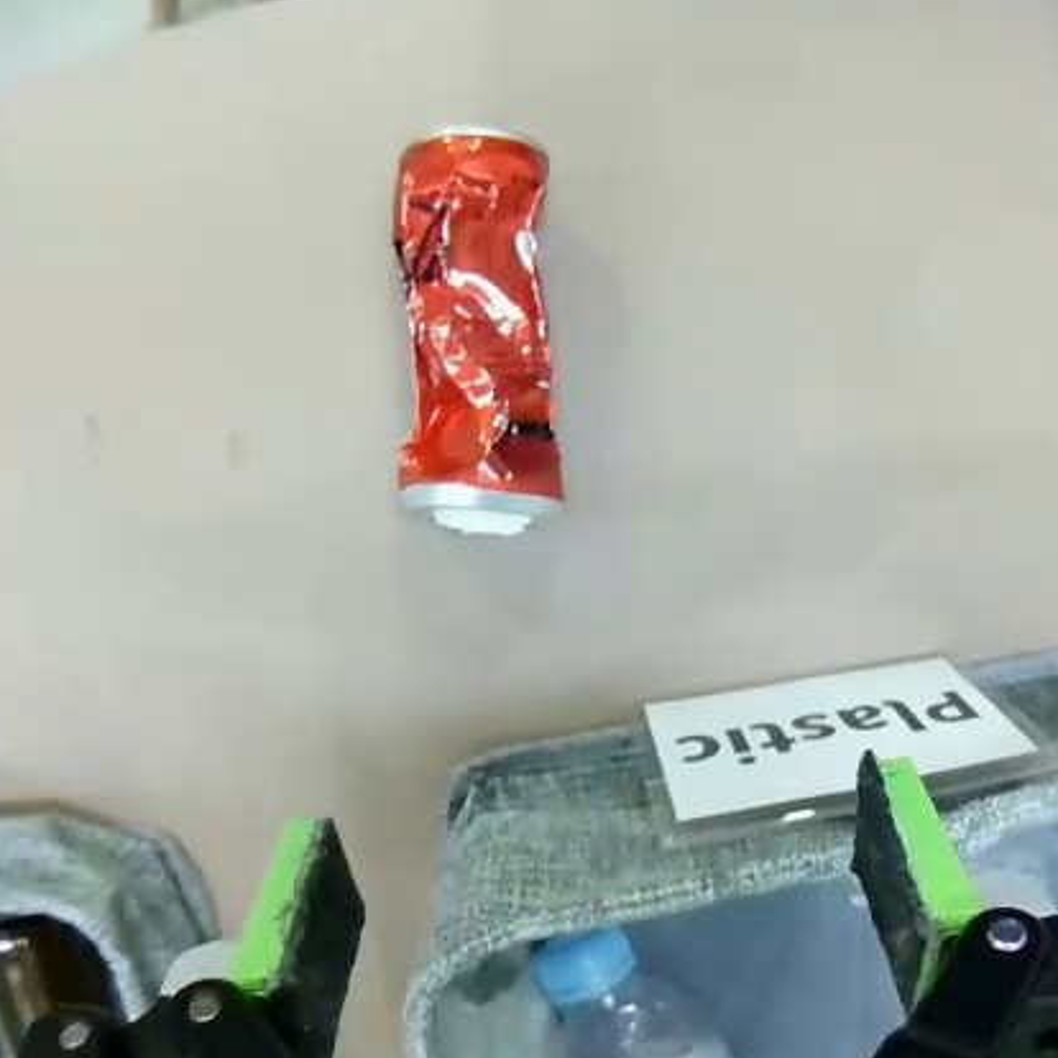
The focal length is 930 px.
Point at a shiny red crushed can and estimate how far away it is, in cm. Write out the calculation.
Pixel: (479, 451)
Endpoints: (473, 128), (481, 532)
Span in the image = sqrt((481 - 473)^2 + (532 - 128)^2) = 404 px
Real span ≈ 13.3 cm
Depth = focal length * real span / span in the image = 930 * 13.3 / 404 = 30.6 cm
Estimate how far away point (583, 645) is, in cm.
32.0
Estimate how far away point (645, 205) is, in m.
0.33
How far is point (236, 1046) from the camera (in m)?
0.09
